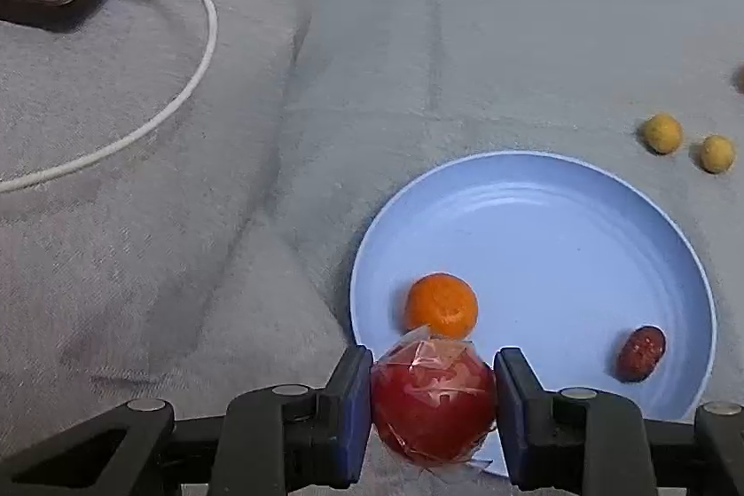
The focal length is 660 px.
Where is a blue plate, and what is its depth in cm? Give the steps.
Position in the image: (546, 232)
Opposite edges: (365, 233), (715, 312)
Apparent size = √((715 - 365)² + (312 - 233)²) = 359 px
Physical size ≈ 19.9 cm
Depth = focal length · physical size / apparent size = 660 · 19.9 / 359 = 36.6 cm
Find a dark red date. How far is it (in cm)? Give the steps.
Position in the image: (641, 353)
Opposite edges: (620, 381), (659, 328)
Apparent size = √((659 - 620)² + (381 - 328)²) = 66 px
Physical size ≈ 3.5 cm
Depth = focal length · physical size / apparent size = 660 · 3.5 / 66 = 35.0 cm
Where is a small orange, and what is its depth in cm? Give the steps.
Position in the image: (442, 304)
Opposite edges: (405, 298), (478, 311)
Apparent size = √((478 - 405)² + (311 - 298)²) = 74 px
Physical size ≈ 3.7 cm
Depth = focal length · physical size / apparent size = 660 · 3.7 / 74 = 33.0 cm
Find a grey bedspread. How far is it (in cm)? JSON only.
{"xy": [546, 54], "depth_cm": 49.6}
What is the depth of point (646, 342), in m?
0.33
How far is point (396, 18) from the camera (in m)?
0.50
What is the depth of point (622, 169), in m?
0.43
